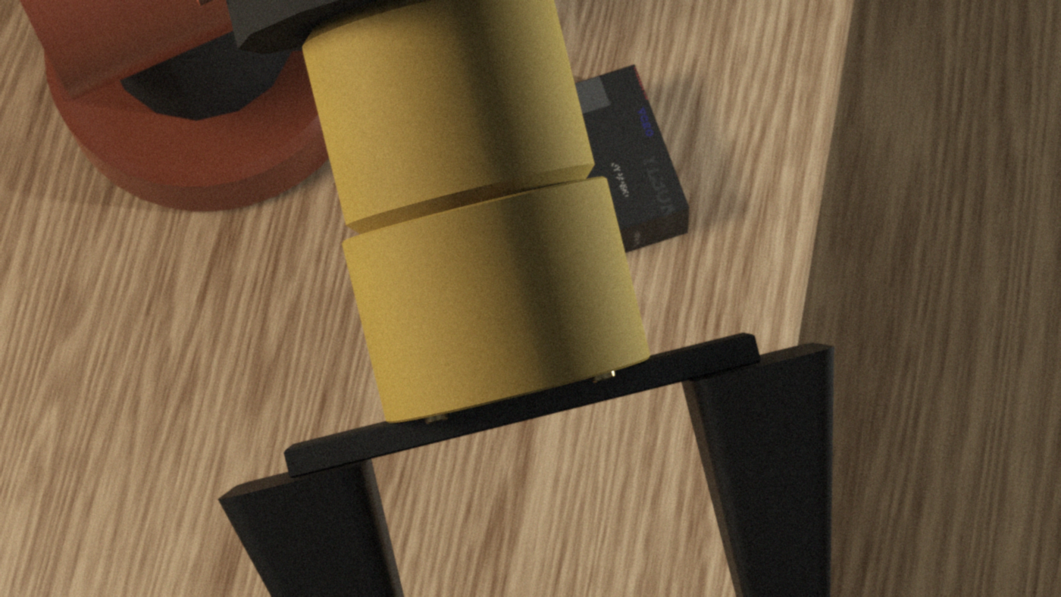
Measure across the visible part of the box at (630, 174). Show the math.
Actual size: about 7.2 cm
Edges: (593, 77), (656, 242)
Apparent size = sqrt((656 - 593)^2 + (242 - 77)^2) = 177 px
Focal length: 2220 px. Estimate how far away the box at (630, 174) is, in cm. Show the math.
Depth = focal length * actual size / apparent size = 2220 * 7.2 / 177 = 90.3 cm
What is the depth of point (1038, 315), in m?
1.73
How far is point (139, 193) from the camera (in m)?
0.91
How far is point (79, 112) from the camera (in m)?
0.90
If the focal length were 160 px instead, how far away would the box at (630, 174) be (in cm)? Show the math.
Depth = focal length * actual size / apparent size = 160 * 7.2 / 177 = 6.5 cm
